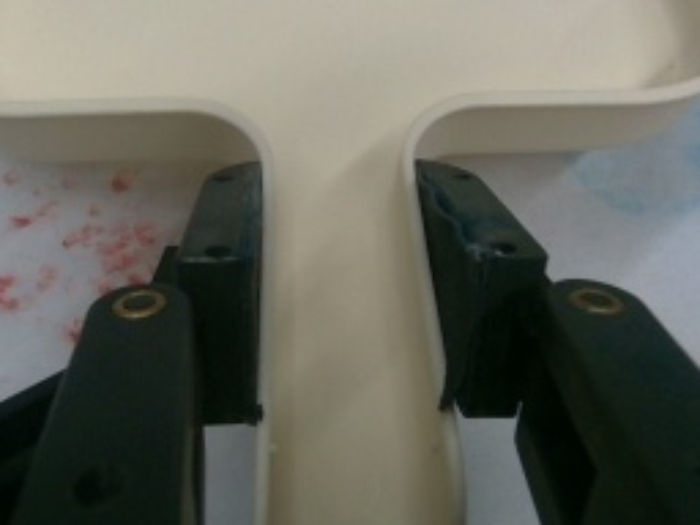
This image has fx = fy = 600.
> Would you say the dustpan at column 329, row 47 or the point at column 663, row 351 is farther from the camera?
dustpan at column 329, row 47
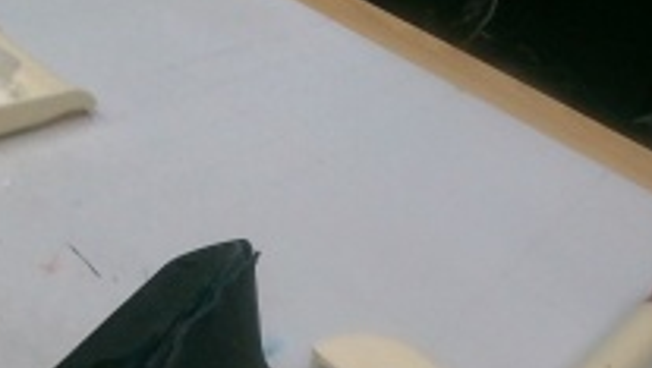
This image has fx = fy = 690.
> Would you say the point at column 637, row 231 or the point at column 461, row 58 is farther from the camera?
point at column 461, row 58
